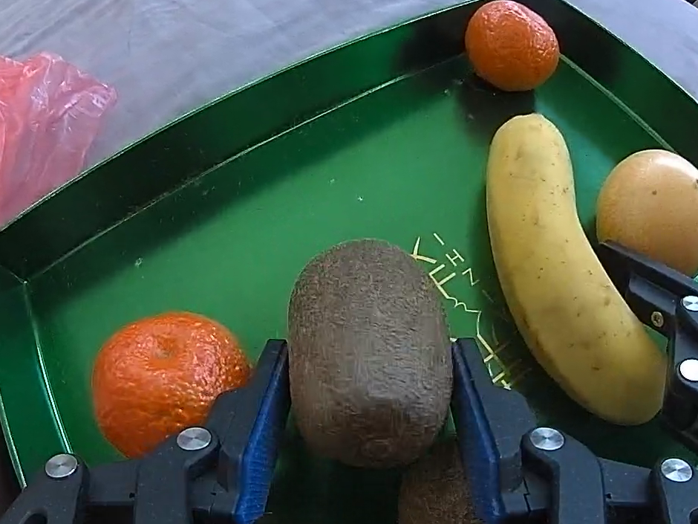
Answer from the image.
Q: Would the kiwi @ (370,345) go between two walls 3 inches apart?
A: yep
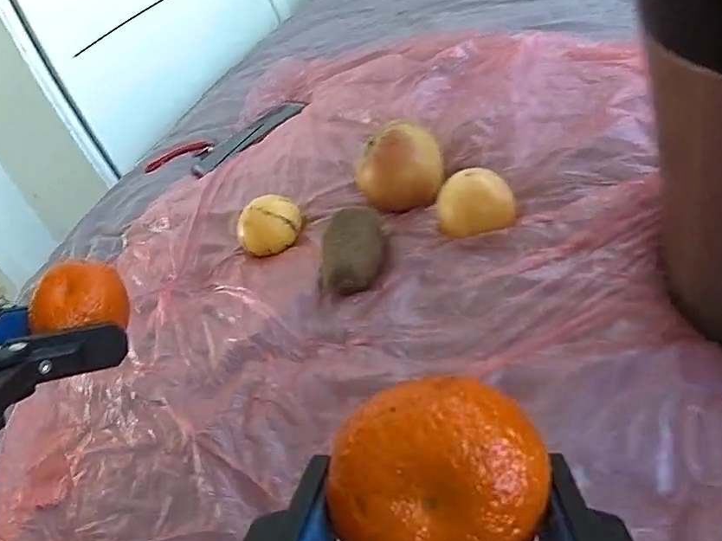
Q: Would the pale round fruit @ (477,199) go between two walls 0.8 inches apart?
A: nope
